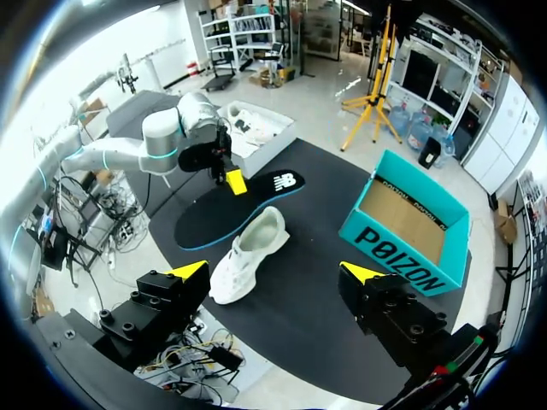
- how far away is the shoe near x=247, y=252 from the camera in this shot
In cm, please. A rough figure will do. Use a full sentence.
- The distance between the lens and the shoe near x=247, y=252 is 35 cm.
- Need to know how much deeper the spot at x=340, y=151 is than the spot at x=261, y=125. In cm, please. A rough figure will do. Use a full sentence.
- The spot at x=340, y=151 sits deeper in the scene than the spot at x=261, y=125, by 108 cm.
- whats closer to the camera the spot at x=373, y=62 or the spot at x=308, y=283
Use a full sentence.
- Between the spot at x=373, y=62 and the spot at x=308, y=283, the one closer to the camera is the spot at x=308, y=283.
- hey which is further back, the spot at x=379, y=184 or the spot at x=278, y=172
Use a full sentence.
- Of the spot at x=379, y=184 and the spot at x=278, y=172, the one with the larger depth is the spot at x=379, y=184.
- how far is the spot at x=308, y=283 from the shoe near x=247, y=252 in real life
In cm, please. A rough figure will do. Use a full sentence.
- distance from the shoe near x=247, y=252 to the spot at x=308, y=283 is roughly 21 cm
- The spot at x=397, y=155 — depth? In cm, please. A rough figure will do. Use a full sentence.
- Relative to the camera, the spot at x=397, y=155 sits at a depth of 48 cm.
